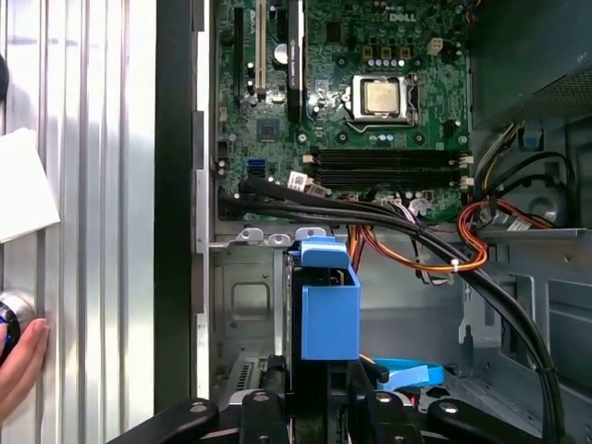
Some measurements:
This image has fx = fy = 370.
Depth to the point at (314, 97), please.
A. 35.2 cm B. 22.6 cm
A
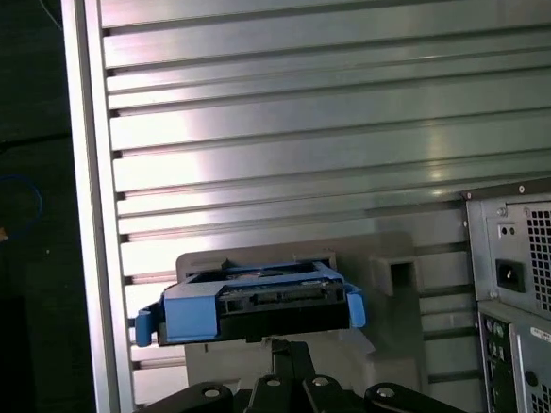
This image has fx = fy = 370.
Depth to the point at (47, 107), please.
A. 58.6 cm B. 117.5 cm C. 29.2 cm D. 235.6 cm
B
